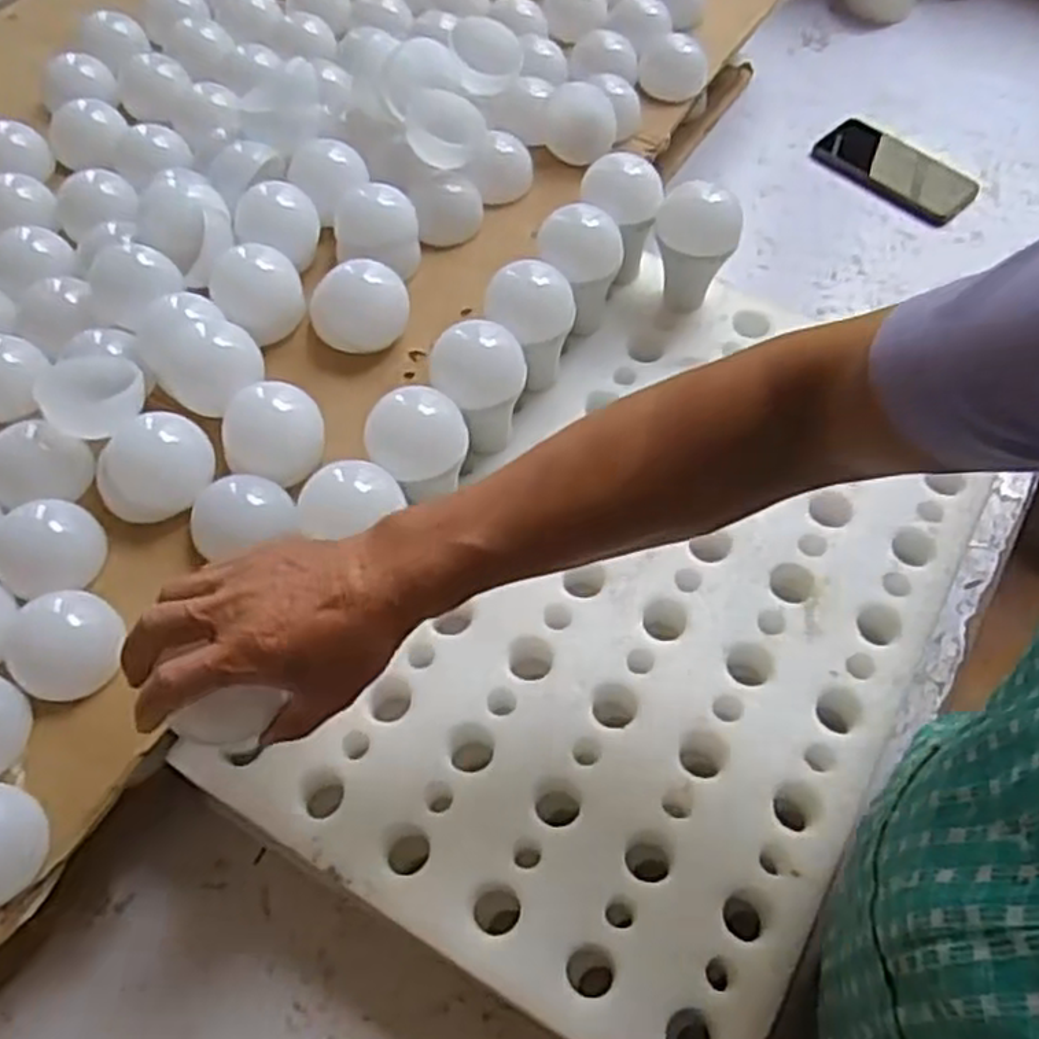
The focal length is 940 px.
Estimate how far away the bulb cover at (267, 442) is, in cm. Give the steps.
Edges: (282, 381), (282, 488)
Actual size: about 7.2 cm
Apparent size = 488 - 381 = 107 px
Depth = focal length * actual size / apparent size = 940 * 7.2 / 107 = 63.3 cm
